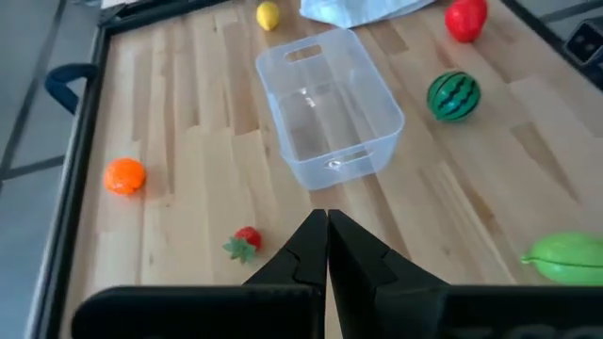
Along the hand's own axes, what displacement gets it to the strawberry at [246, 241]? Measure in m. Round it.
left by 0.07 m, down by 0.13 m, forward by 0.20 m

